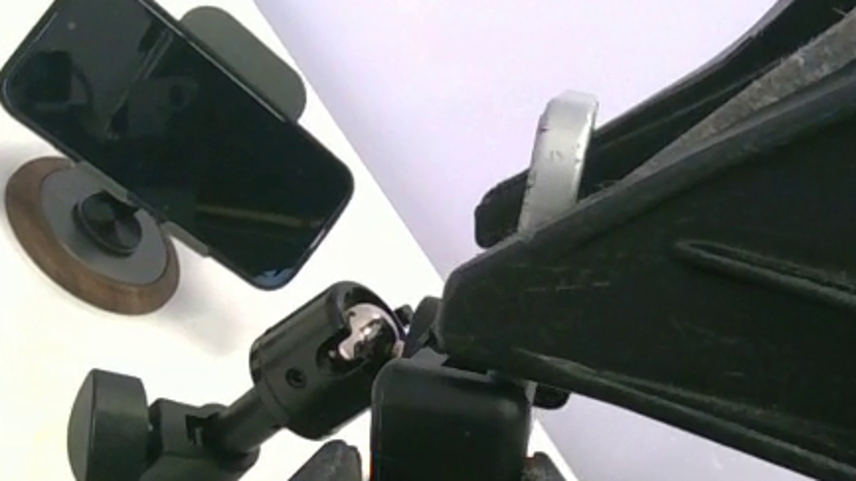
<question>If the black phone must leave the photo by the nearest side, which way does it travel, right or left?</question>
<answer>Left.</answer>
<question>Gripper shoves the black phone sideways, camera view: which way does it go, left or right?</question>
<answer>Left.</answer>
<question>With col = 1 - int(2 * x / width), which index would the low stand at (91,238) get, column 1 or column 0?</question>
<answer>Column 1.</answer>
